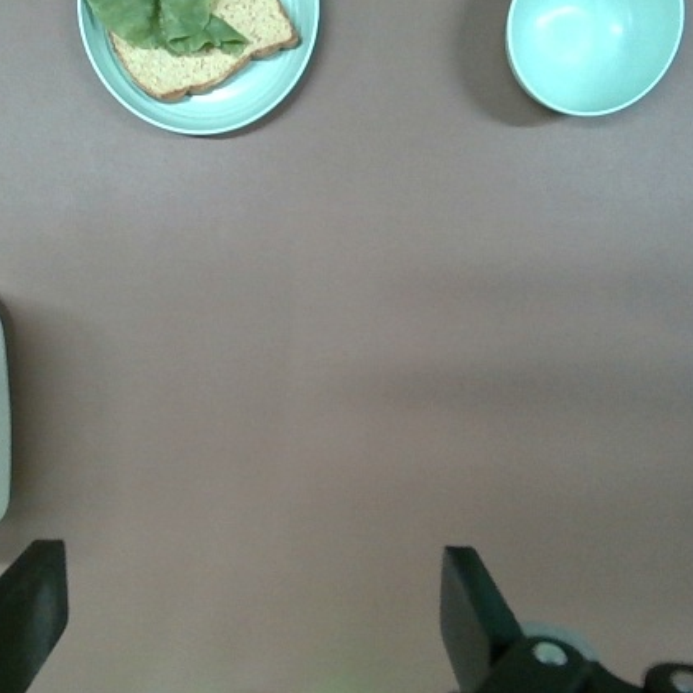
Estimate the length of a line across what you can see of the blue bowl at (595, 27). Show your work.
Physical span ~ 13.2 cm
Opposite edges: (507, 27), (682, 27)
Apparent span = 682 - 507 = 175 px
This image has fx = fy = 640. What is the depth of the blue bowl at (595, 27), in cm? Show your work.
Distance from the camera = focal length * physical span / apparent span = 640 * 13.2 / 175 = 48.3 cm
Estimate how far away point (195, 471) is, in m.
0.634
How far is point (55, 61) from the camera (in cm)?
55.3
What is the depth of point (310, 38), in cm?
52.1
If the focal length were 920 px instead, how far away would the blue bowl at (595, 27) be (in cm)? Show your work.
Distance from the camera = focal length * physical span / apparent span = 920 * 13.2 / 175 = 69.4 cm
